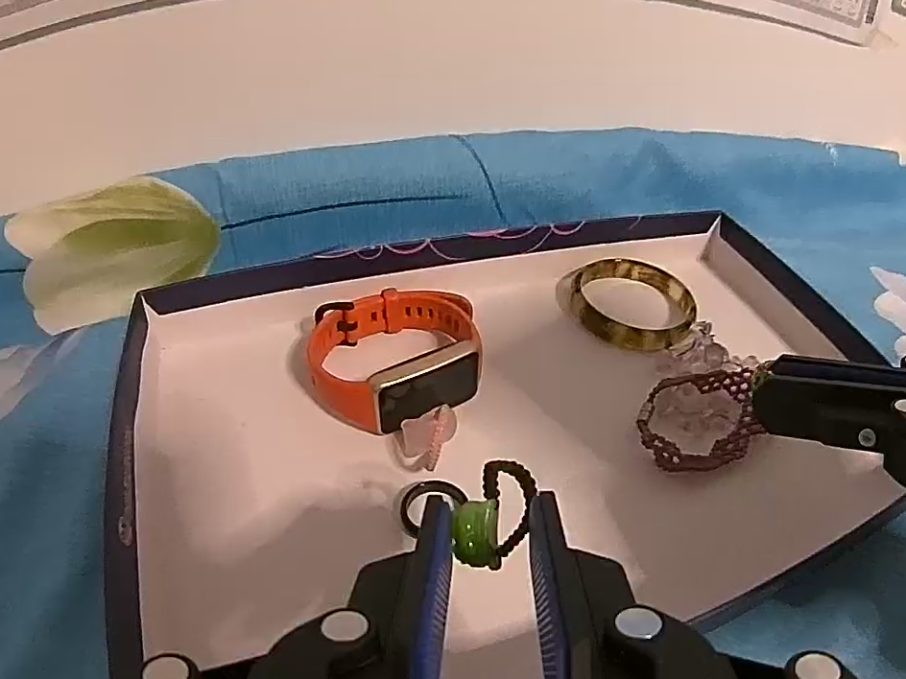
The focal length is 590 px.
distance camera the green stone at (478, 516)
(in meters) 0.122 m
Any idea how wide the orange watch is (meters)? 0.062 m
